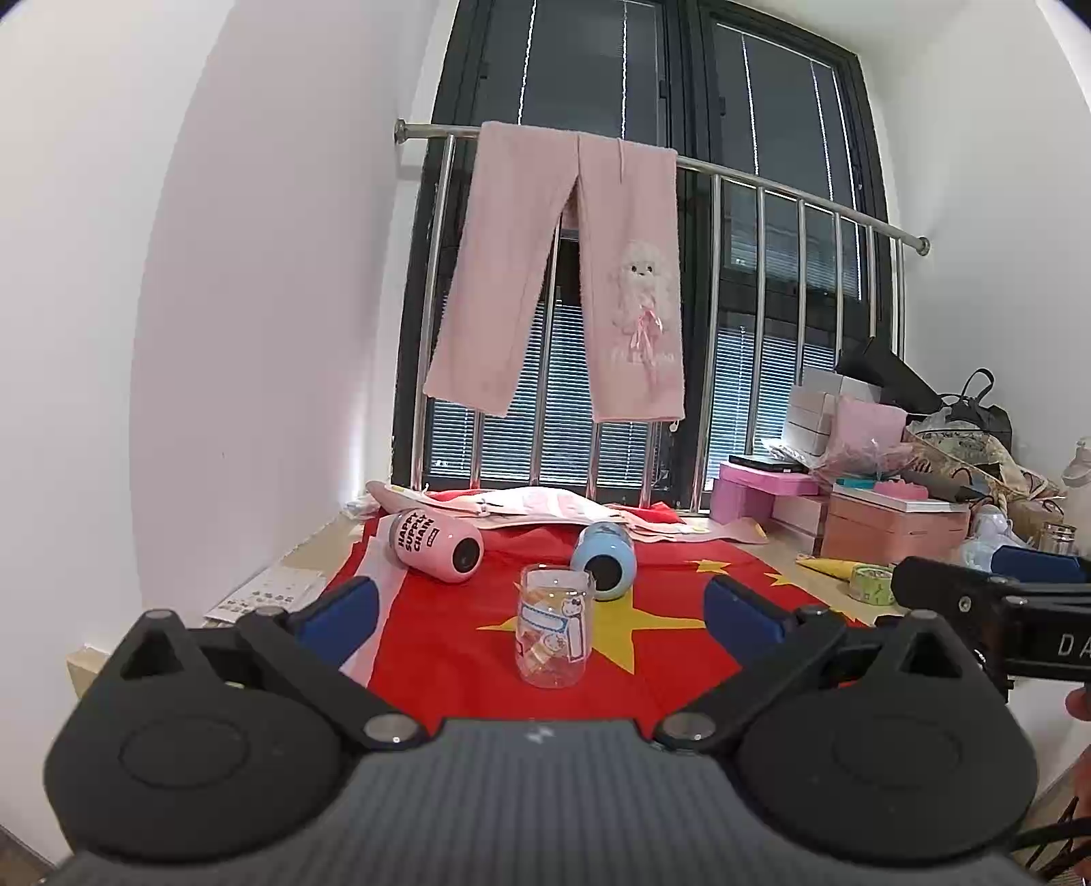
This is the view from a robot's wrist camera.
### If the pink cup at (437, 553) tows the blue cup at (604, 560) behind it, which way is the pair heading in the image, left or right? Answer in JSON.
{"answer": "left"}

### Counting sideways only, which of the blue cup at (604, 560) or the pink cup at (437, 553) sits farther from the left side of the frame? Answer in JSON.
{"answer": "the blue cup"}

